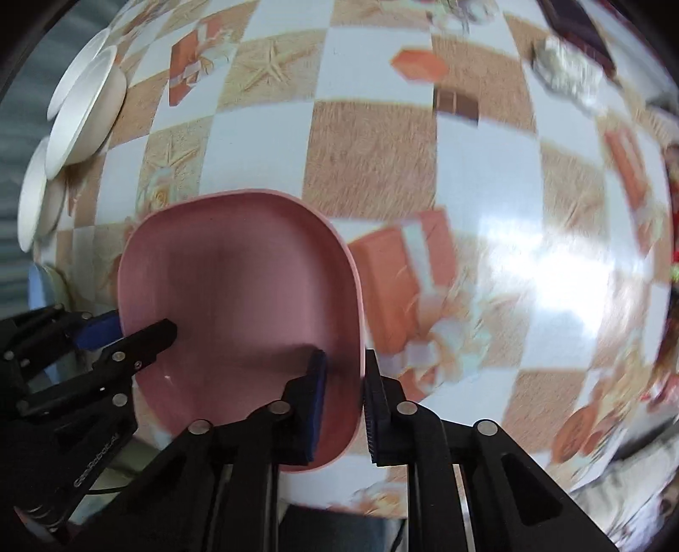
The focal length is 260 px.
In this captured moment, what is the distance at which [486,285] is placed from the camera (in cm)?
14.6

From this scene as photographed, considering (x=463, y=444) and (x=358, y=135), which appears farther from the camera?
(x=358, y=135)

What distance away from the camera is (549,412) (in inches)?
5.89

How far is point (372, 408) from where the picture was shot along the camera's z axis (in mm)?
82

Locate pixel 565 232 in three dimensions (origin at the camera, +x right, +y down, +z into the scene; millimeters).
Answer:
(157, -40, 133)

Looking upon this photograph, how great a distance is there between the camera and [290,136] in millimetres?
154

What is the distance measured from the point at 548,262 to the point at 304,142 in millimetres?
183

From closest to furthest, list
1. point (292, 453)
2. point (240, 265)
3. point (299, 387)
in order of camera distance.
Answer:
point (292, 453) → point (299, 387) → point (240, 265)

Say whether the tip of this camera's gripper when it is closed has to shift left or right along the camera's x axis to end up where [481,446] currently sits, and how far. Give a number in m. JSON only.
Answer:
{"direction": "right", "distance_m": 0.038}

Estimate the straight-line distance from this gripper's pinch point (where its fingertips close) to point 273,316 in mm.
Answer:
43

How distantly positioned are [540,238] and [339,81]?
0.581 feet

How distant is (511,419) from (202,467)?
0.20 metres

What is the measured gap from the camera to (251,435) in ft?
0.20

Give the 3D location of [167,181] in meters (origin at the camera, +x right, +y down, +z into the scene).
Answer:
(-0.146, -0.090, 0.171)

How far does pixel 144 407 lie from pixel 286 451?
0.25 m

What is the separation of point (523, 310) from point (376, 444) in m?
0.14

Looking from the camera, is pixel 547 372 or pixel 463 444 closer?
pixel 463 444

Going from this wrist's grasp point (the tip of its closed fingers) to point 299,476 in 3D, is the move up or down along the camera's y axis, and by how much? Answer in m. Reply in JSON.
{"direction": "down", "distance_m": 0.122}

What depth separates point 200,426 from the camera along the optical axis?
0.06 meters

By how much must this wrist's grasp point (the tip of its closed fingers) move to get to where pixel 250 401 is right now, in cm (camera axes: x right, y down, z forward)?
(-5.6, 3.0, 1.0)

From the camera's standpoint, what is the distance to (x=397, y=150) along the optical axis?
14.4cm

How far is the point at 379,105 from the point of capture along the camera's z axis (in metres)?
0.14

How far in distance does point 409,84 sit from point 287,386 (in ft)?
0.65

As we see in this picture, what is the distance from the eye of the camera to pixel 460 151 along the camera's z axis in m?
0.14

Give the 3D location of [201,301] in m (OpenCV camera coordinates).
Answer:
(-0.080, 0.007, 0.135)

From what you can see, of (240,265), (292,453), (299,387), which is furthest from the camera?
(240,265)
